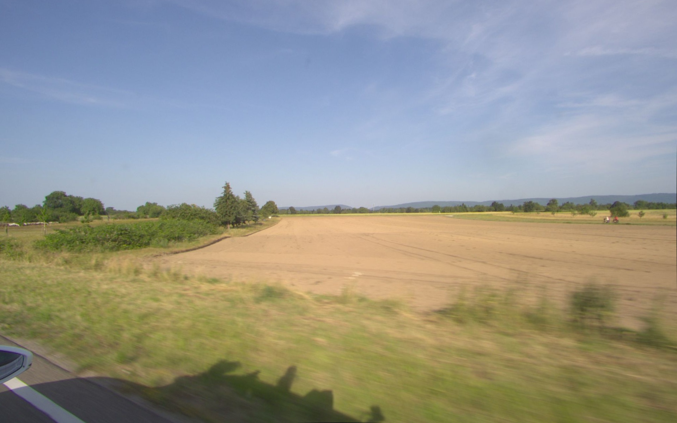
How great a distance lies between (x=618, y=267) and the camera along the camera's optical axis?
44.2 feet

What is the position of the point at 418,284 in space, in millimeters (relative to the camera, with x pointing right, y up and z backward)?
(2533, -2036, -10990)

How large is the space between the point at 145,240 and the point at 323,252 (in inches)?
553

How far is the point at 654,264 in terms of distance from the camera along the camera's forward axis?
14.2 m

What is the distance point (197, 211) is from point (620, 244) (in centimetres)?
4511

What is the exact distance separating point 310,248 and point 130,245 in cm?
1355

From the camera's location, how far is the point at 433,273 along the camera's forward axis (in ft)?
43.2

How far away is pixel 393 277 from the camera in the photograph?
12232mm

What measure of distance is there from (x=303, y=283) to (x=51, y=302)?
267 inches

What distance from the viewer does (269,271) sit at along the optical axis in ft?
46.4

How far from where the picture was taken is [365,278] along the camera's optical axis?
12.3 m

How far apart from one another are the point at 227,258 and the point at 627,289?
18478 millimetres

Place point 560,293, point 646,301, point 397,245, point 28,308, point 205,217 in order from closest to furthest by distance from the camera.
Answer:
point 28,308, point 646,301, point 560,293, point 397,245, point 205,217

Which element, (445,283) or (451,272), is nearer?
(445,283)

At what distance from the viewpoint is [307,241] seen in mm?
34504

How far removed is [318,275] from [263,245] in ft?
60.4

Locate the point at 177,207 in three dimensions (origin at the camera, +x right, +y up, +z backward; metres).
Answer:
(-21.83, 1.32, -46.69)

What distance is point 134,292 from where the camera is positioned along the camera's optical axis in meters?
7.97

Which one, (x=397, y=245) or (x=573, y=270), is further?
(x=397, y=245)

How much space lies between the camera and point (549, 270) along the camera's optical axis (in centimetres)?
1320

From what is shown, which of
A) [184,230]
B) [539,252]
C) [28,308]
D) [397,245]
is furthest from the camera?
[184,230]

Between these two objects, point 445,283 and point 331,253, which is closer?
point 445,283

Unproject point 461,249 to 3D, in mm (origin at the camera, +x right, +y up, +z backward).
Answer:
(8253, -2011, -23245)
